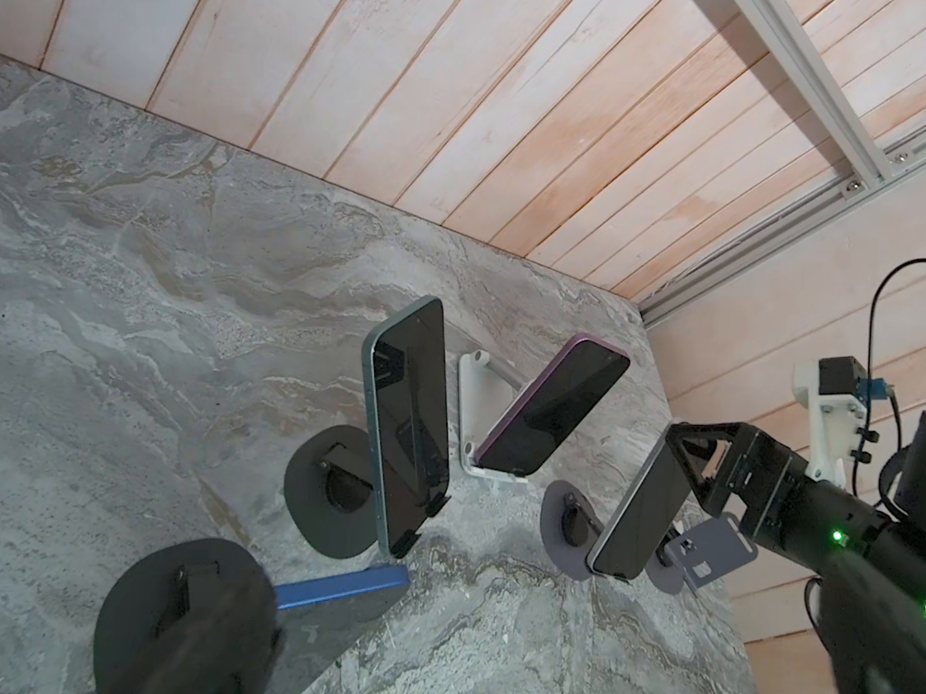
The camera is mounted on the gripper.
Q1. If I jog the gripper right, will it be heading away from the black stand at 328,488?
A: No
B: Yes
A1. B: Yes

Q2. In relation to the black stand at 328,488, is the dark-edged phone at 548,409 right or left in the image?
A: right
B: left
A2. A: right

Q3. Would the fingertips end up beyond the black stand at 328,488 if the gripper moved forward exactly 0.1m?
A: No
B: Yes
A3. A: No

